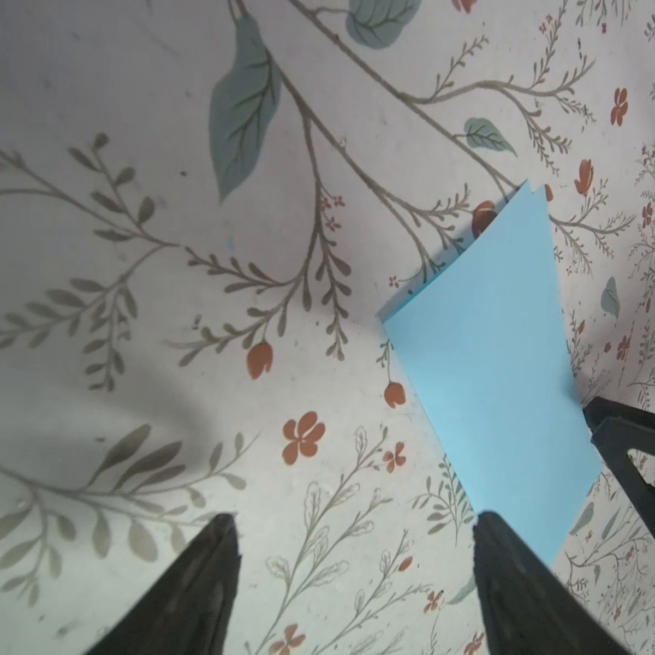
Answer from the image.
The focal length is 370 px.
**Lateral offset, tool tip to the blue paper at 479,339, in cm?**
right by 5.5

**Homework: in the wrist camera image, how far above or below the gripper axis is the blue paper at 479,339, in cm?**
up by 0.9

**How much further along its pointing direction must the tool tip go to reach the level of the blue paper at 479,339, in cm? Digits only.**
8.1

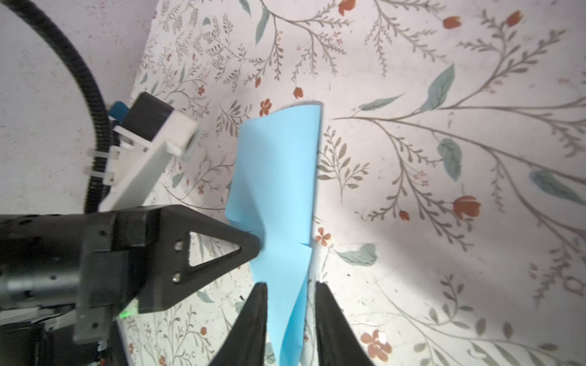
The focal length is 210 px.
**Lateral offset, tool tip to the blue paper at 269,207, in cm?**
left by 1.8

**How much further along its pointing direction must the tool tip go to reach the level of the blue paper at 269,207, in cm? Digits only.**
9.3

